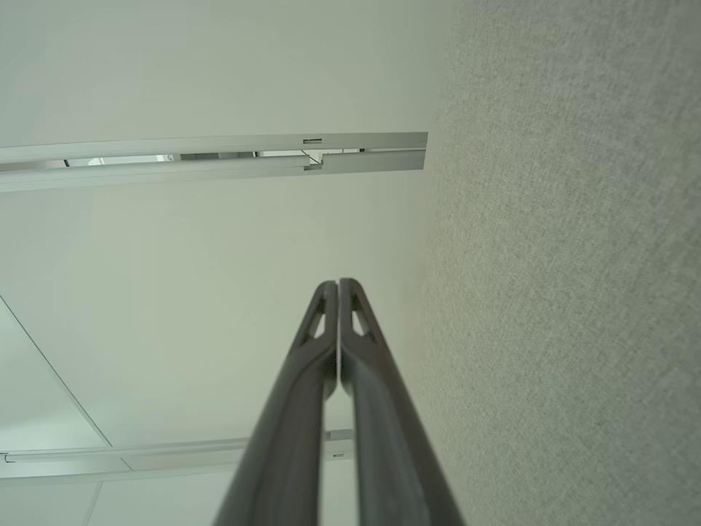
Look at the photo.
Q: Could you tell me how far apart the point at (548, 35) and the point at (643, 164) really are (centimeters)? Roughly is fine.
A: 9
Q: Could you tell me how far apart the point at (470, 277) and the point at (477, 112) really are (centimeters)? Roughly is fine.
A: 12
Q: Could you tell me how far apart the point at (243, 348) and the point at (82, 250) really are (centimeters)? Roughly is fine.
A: 46
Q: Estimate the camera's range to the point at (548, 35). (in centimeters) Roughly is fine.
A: 18
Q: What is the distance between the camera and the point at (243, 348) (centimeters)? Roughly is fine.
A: 99
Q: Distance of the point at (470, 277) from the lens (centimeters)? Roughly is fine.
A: 28
